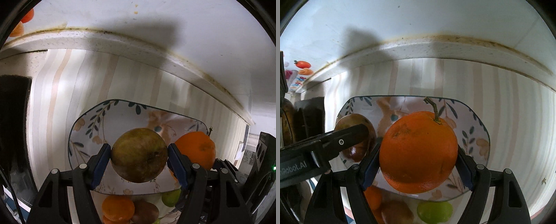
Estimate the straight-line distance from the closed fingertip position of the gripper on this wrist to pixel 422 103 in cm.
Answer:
5.6

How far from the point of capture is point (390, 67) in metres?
0.177

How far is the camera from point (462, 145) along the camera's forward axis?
14.3 centimetres

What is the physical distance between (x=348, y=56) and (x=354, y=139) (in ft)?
0.585

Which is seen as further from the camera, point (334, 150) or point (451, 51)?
point (451, 51)

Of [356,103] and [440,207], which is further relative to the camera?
[356,103]

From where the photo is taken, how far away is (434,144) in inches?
2.97

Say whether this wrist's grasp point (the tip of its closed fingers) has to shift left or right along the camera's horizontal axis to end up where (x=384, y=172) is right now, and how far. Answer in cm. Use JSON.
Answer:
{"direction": "left", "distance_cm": 2.9}

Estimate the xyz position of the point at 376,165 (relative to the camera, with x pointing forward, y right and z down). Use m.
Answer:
(0.082, -0.036, 0.042)

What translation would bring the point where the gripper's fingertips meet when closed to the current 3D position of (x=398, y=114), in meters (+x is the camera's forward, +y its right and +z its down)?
(0.034, -0.031, -0.040)

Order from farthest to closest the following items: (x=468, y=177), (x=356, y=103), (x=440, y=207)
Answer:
(x=356, y=103) > (x=440, y=207) > (x=468, y=177)

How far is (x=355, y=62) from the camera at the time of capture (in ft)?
0.562

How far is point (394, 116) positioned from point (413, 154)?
10.1 cm

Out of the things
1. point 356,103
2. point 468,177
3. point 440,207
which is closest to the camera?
point 468,177

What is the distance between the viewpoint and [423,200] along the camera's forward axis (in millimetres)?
137

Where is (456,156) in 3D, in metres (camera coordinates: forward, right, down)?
(0.084, 0.034, 0.034)

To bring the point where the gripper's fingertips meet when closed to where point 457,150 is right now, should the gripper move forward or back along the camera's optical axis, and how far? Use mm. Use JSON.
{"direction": "back", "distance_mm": 45}

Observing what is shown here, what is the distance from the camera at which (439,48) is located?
0.432 ft

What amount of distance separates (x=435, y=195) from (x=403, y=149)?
12.5 centimetres

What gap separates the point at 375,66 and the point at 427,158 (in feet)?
0.639

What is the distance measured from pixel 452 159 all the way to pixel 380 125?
0.433ft

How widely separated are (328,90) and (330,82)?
2.2 cm

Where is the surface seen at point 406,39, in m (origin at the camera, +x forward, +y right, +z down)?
(0.126, -0.017, -0.115)

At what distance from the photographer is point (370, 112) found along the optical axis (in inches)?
6.83

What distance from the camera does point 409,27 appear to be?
102 mm

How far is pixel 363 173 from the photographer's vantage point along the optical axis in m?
0.061

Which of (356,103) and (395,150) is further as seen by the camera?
(356,103)
